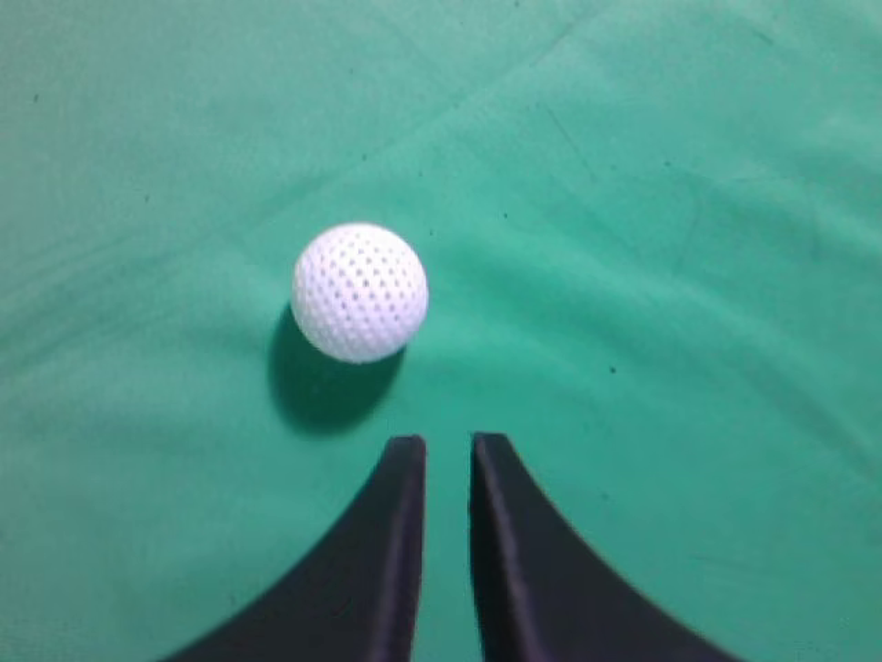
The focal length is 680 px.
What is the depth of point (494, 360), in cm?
22.6
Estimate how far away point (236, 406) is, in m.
0.215
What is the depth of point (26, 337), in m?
0.208
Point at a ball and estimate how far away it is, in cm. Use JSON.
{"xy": [360, 286], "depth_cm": 18.2}
